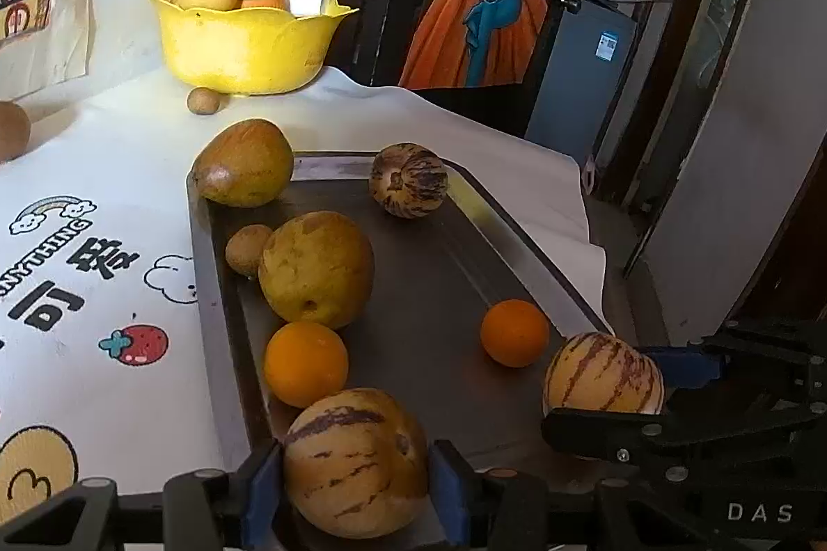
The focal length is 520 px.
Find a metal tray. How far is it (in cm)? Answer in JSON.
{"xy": [445, 266], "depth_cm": 30.0}
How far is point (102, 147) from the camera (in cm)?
35.1
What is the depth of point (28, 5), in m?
0.295
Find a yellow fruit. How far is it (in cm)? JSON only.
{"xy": [356, 454], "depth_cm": 13.0}
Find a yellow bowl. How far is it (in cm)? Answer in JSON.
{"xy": [247, 49], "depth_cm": 41.1}
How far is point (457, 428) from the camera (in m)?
0.212
